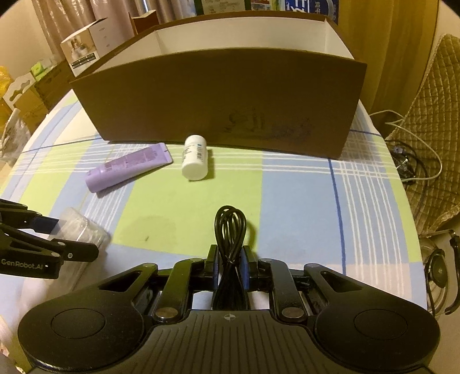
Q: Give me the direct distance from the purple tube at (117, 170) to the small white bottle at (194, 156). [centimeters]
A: 9.5 cm
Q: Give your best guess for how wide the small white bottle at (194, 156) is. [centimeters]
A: 2.5 cm
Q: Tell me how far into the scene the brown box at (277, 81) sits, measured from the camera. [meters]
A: 0.159 m
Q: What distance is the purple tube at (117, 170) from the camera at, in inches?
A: 8.7 in
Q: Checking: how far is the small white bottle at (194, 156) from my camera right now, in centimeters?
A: 21.1 cm
